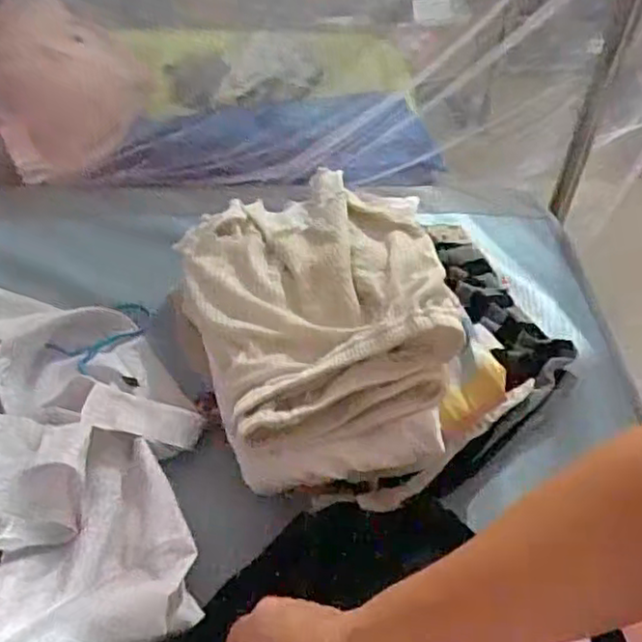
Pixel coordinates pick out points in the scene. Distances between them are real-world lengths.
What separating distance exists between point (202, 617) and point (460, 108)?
2.381 ft

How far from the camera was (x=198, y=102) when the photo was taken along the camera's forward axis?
48.89 inches

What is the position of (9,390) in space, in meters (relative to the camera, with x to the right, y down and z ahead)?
(-0.288, 0.064, 0.637)

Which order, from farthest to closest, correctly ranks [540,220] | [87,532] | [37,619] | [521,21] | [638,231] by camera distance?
1. [638,231]
2. [540,220]
3. [521,21]
4. [87,532]
5. [37,619]

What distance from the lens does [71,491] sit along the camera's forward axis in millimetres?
533

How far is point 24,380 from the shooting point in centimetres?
65.3

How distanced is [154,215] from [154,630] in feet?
1.60

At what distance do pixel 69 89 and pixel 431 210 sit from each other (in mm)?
596

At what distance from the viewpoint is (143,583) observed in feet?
1.68

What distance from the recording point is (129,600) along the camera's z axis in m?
0.50

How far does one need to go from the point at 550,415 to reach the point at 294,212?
0.32 metres

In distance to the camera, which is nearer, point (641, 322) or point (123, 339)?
point (123, 339)

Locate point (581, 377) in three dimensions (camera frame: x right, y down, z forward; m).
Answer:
(0.253, 0.055, 0.672)

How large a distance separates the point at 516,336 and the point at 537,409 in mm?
74

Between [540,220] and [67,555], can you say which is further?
[540,220]

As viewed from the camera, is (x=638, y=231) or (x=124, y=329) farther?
(x=638, y=231)

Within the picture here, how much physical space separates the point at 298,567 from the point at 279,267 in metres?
0.27

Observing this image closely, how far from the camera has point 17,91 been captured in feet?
3.37

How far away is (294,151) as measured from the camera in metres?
0.94

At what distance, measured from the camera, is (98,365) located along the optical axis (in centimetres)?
67.5

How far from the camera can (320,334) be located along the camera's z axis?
58.1 centimetres

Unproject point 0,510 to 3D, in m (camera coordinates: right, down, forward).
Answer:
(-0.250, 0.148, 0.540)

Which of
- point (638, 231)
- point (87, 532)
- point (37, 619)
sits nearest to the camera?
point (37, 619)
